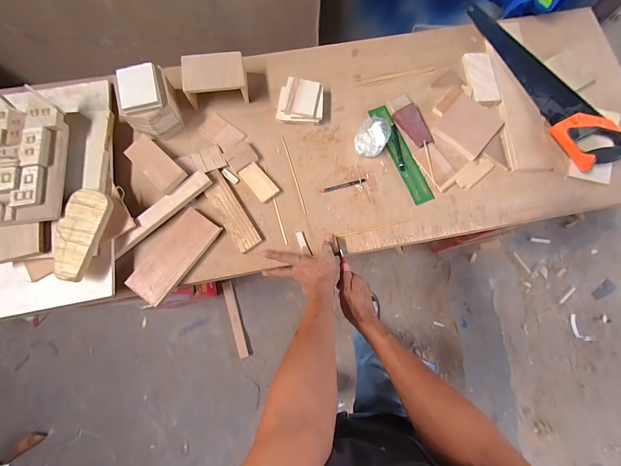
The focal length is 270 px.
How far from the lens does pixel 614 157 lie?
0.597 m

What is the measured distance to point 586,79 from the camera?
2.156ft

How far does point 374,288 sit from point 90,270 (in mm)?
1125

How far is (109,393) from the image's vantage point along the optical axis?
1159mm

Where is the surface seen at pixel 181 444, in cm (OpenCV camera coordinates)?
(-53.5, 88.0, 113.1)

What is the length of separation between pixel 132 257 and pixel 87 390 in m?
1.031

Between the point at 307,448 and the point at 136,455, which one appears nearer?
the point at 307,448

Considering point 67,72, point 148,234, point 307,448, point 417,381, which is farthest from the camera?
point 67,72

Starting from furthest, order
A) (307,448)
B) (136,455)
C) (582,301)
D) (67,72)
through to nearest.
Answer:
(582,301), (136,455), (67,72), (307,448)

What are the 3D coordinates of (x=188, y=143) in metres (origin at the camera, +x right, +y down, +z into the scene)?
(-0.275, -0.201, 0.611)

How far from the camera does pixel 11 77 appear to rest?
95.0 centimetres

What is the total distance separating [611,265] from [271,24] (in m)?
1.857

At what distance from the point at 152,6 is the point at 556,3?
40.48 inches

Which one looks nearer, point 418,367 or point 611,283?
point 418,367

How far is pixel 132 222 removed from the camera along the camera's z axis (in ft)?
1.792

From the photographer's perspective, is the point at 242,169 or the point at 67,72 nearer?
the point at 242,169

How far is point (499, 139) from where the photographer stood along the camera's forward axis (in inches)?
24.91

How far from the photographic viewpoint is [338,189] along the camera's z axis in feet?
1.980

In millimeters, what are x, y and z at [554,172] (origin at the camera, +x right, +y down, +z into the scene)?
(555, -137, 619)

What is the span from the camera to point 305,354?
35.0cm

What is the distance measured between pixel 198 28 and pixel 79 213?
2.166 feet

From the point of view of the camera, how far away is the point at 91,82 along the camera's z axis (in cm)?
62.5

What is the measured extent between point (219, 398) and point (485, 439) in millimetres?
1168
